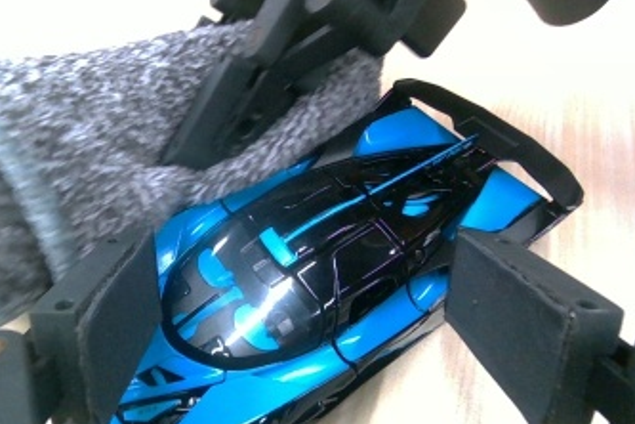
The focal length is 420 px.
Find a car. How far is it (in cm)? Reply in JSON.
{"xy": [304, 262], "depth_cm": 9.9}
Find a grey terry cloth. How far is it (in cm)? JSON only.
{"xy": [12, 146], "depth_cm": 7.6}
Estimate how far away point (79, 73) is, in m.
0.091
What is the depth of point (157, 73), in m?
0.105
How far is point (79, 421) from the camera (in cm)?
6.1
